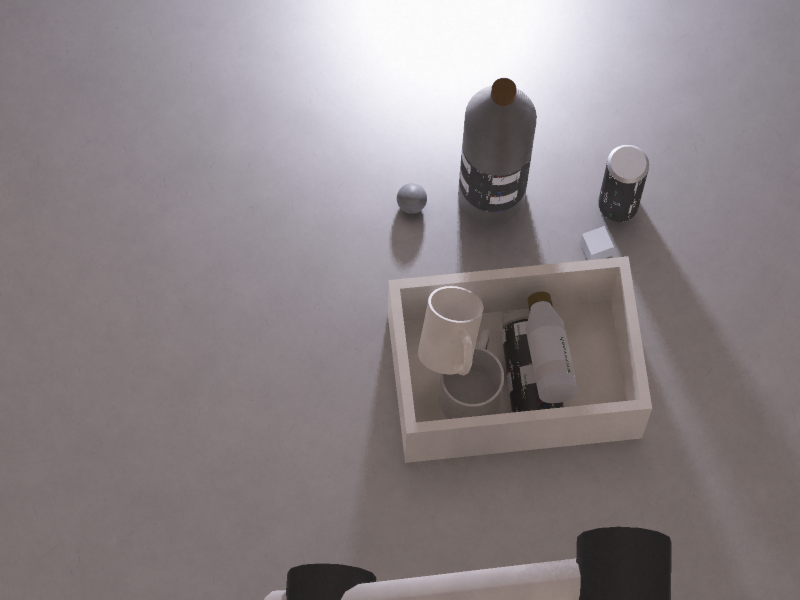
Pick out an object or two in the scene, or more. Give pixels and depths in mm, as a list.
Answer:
- bottle (549, 351): 2971 mm
- block (597, 244): 3120 mm

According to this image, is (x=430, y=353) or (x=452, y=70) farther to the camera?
(x=452, y=70)

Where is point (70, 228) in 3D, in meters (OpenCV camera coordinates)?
(-0.427, -0.093, 3.153)

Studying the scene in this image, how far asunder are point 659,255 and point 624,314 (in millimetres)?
165

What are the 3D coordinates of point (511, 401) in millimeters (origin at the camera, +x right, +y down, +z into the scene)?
(139, 127, 3033)

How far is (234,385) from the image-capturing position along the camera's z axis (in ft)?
10.102

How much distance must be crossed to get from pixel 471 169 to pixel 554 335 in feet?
0.771

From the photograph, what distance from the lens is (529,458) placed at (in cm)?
304.9

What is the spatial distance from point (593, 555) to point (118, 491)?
72.8cm

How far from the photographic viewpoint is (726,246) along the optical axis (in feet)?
10.352

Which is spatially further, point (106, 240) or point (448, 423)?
point (106, 240)

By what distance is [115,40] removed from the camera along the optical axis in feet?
10.666

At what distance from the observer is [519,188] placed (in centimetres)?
308.5

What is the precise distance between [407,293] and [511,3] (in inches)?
19.32

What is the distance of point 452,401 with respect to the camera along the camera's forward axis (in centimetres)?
299.0

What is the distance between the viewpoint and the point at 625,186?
305.3 cm

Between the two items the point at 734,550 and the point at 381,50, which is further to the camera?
the point at 381,50

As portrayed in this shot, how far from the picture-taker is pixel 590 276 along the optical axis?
9.955 feet
